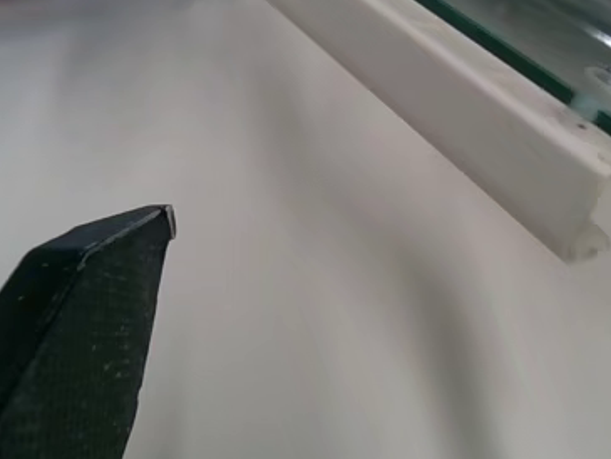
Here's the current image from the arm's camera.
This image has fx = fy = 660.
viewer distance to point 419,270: 20 centimeters.
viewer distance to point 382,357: 19 centimeters.
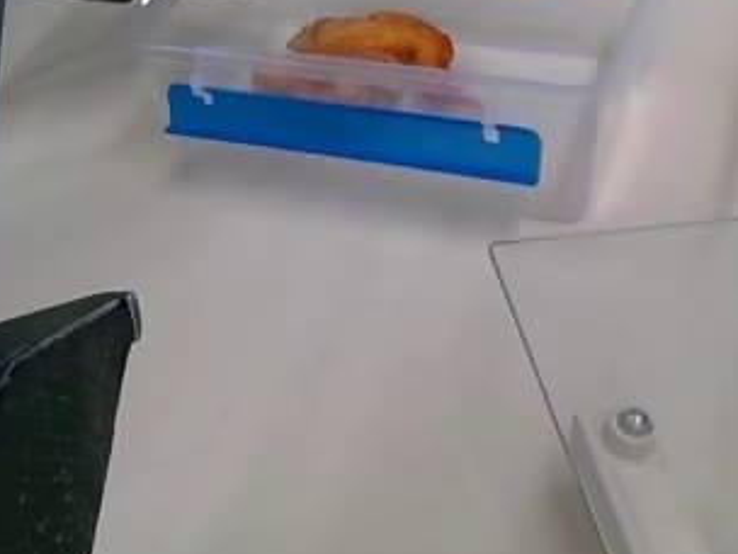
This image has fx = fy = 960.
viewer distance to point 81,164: 41 centimeters.
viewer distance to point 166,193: 40 centimeters.
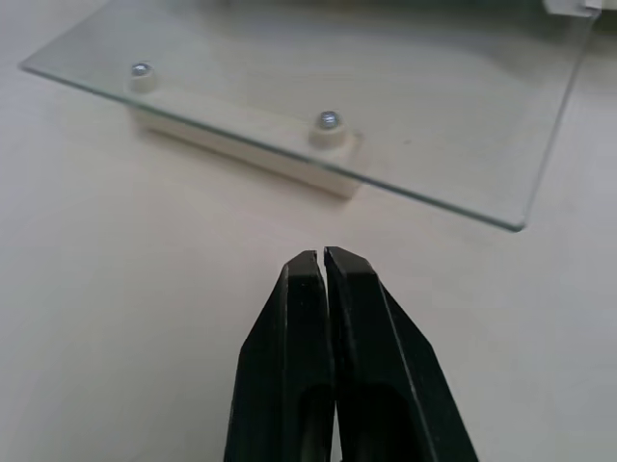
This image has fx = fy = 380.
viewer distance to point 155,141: 20 centimeters.
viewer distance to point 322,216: 16 centimeters.
